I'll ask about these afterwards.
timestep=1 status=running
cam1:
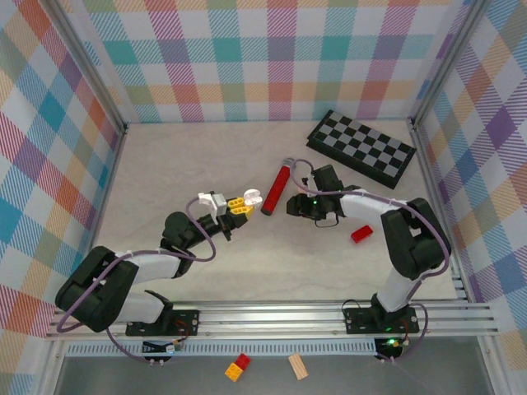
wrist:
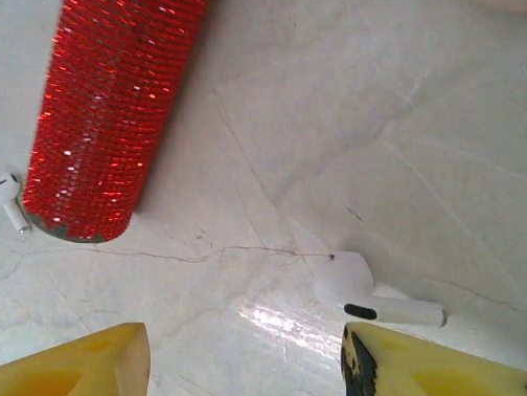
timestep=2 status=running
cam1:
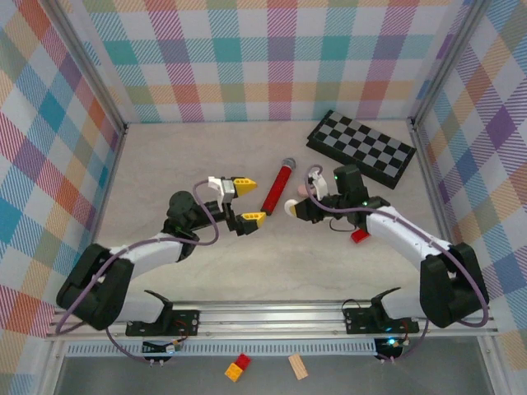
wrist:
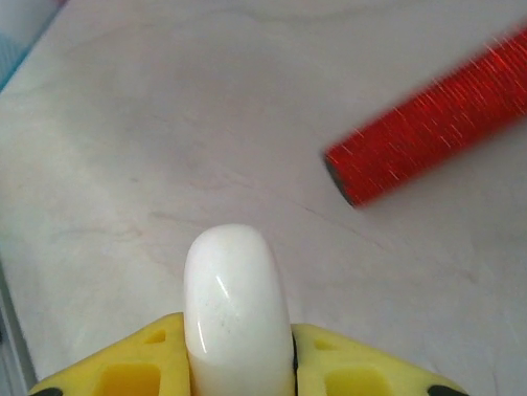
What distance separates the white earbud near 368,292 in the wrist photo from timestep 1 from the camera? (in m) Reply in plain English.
Looks like 0.115 meters.
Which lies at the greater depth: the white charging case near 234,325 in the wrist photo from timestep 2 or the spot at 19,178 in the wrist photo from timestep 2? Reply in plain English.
The spot at 19,178 in the wrist photo from timestep 2 is the more distant one.
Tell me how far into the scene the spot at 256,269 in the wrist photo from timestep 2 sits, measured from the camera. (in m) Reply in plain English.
Roughly 0.078 meters.
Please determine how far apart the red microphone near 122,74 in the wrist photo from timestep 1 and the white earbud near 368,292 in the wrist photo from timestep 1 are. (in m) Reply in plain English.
Estimated: 0.091 meters.
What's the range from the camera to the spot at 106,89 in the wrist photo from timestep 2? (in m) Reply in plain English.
Around 0.434 meters.
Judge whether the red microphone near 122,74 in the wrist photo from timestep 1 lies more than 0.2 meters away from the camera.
no
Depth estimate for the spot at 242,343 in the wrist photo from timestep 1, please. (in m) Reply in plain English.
Depth: 0.142 meters.
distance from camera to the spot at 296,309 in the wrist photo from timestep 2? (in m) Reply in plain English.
That's 0.244 meters.
